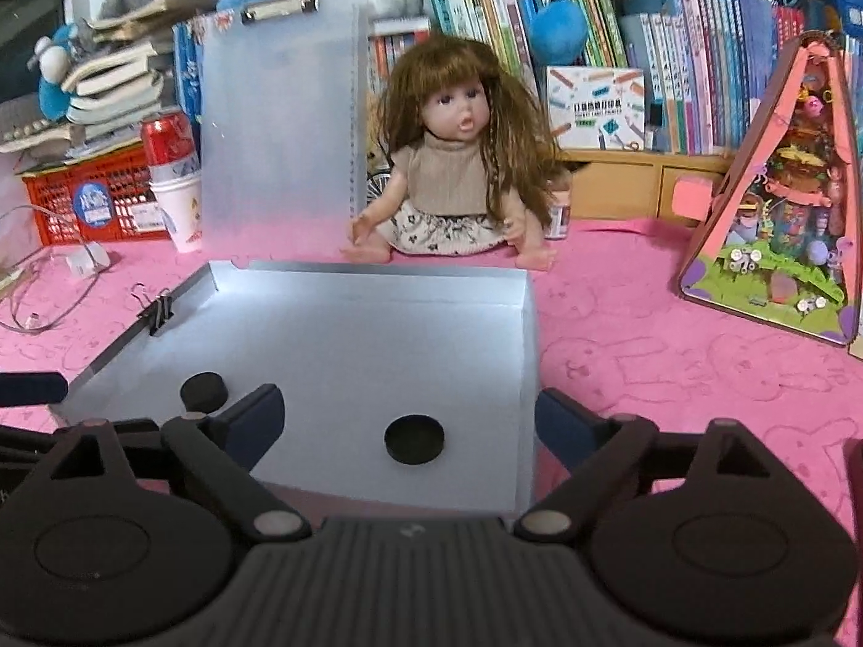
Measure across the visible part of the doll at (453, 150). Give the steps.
Actual span ~ 17.9 cm
Opposite edges: (387, 148), (556, 155)
Apparent span = sqrt((556 - 387)**2 + (155 - 148)**2) = 169 px
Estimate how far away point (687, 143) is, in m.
0.47
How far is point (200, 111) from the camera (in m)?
0.53
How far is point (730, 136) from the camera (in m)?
0.47
